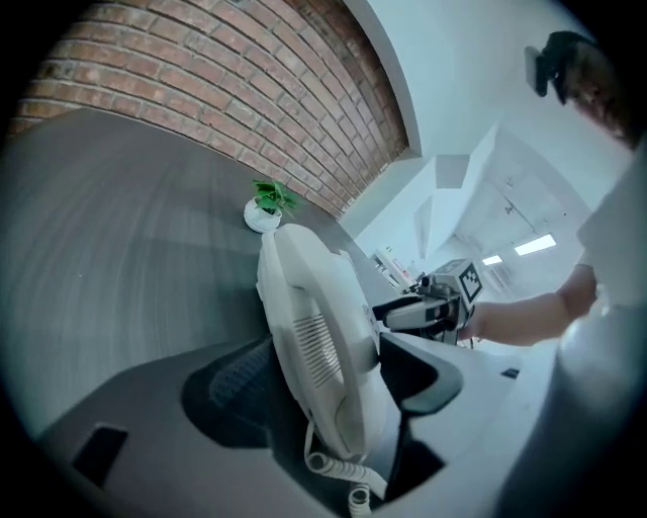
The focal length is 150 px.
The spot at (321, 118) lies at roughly 18.6 inches from the camera.
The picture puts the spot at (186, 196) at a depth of 6.9 inches.
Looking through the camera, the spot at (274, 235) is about 4.4 inches away.
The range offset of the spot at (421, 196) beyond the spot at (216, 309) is 33.5 inches.
